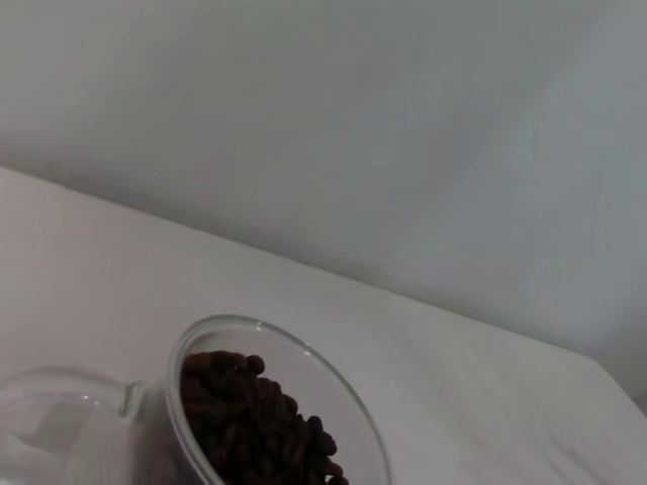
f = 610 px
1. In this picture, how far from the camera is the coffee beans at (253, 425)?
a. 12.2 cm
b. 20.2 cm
b
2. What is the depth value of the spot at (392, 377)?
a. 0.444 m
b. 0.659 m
a
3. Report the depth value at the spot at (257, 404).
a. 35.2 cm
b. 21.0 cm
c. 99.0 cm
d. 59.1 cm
b
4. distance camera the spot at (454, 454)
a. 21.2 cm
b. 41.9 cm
b
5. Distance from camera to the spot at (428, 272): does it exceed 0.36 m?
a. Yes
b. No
a
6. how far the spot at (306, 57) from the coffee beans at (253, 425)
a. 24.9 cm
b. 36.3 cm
a
